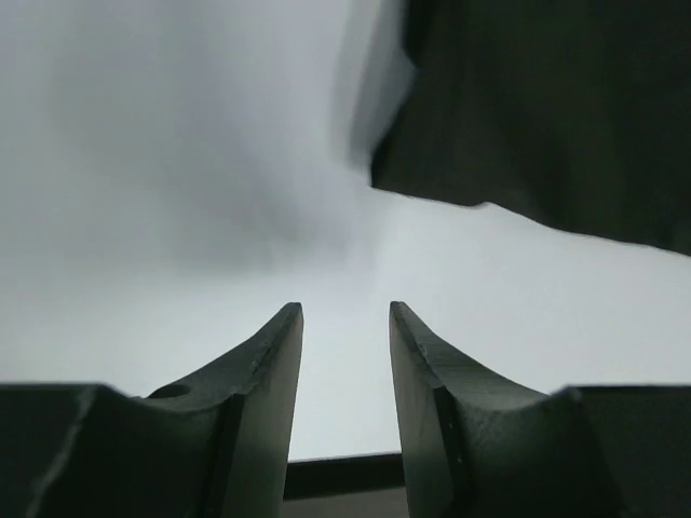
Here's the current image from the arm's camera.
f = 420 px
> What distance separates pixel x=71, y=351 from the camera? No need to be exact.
17cm
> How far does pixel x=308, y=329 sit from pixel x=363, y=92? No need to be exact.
10cm
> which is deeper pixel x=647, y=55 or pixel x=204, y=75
pixel x=647, y=55
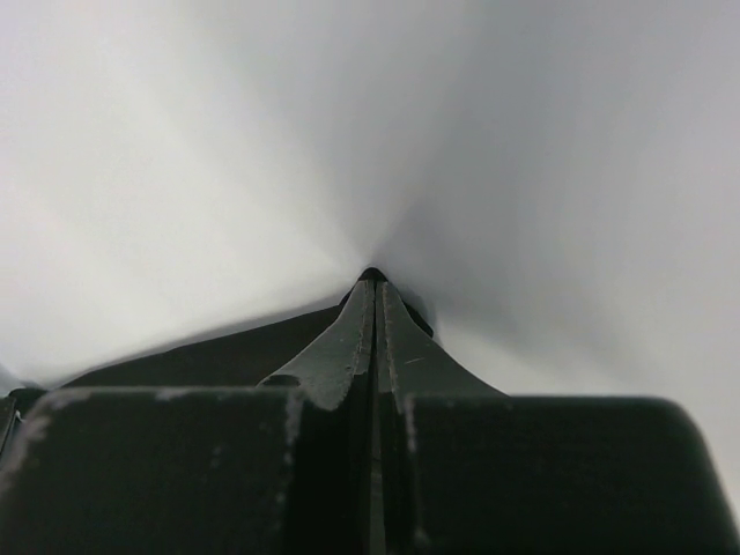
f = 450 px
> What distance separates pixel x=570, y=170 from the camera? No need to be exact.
13cm
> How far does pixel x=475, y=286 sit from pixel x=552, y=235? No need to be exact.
3cm
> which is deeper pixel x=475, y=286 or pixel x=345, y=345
pixel x=475, y=286
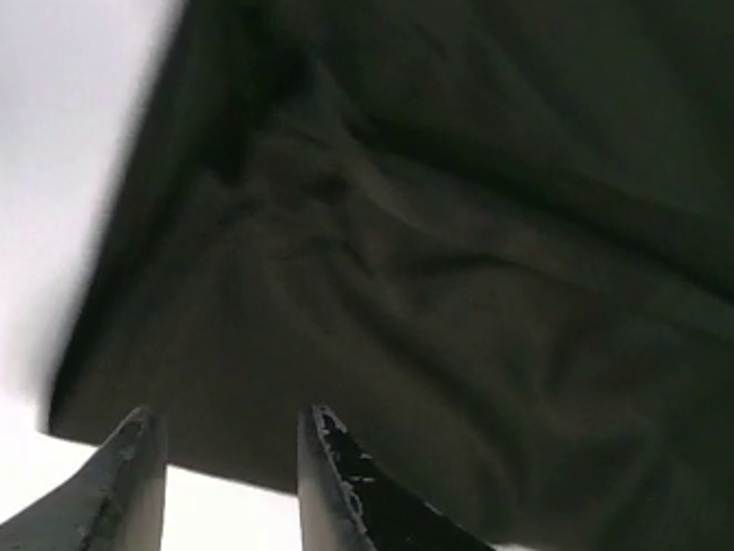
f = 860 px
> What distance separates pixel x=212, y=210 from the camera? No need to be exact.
20cm
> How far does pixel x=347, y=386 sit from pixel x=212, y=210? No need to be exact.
6cm
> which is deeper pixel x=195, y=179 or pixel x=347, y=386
pixel x=347, y=386
